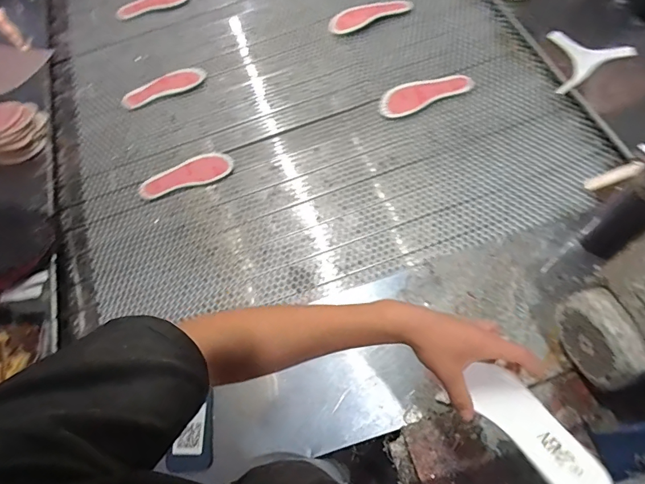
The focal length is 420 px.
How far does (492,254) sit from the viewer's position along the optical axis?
0.799 meters

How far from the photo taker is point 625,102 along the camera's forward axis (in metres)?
1.183

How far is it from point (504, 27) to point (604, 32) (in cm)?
26.0

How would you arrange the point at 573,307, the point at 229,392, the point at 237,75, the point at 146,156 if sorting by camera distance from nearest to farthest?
the point at 573,307, the point at 229,392, the point at 146,156, the point at 237,75

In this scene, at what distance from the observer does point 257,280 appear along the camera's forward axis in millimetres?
865

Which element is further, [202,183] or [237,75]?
[237,75]

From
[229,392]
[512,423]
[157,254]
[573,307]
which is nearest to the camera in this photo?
[512,423]

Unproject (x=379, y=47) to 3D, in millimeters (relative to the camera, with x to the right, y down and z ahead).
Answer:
(142, -491, 1075)

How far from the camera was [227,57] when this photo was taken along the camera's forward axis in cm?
111.2

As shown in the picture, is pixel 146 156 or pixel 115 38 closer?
pixel 146 156

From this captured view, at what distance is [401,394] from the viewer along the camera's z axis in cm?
71.6

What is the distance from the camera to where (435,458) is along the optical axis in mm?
656

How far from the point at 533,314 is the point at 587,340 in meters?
0.129

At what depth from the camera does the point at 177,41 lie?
111.2cm

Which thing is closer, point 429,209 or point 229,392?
point 229,392

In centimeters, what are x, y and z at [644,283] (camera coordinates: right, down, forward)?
(39.1, 5.1, 53.8)

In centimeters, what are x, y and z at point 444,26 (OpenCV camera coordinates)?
(30.8, -54.9, 109.5)

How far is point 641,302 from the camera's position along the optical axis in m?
0.552

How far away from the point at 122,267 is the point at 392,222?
0.595 m

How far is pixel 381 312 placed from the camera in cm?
46.6

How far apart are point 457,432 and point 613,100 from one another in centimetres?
105.9

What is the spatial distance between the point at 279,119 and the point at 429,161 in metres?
0.375

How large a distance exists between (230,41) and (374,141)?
50.4cm
